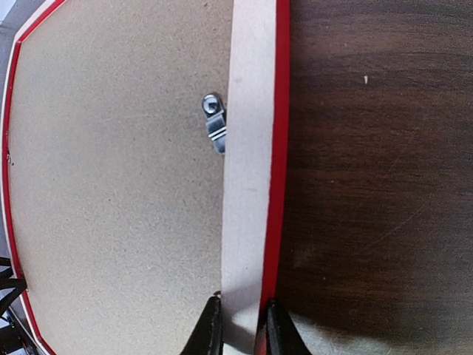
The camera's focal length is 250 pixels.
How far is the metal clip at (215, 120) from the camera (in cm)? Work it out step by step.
True size ≈ 2.4 cm
Endpoints: (210, 93), (222, 154)
Apparent size = √((222 − 210)² + (154 − 93)²) = 62 px
Depth = focal length × true size ÷ apparent size = 250 × 2.4 ÷ 62 = 9.7 cm
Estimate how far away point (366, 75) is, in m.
0.07
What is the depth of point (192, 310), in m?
0.11
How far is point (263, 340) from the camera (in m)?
0.06
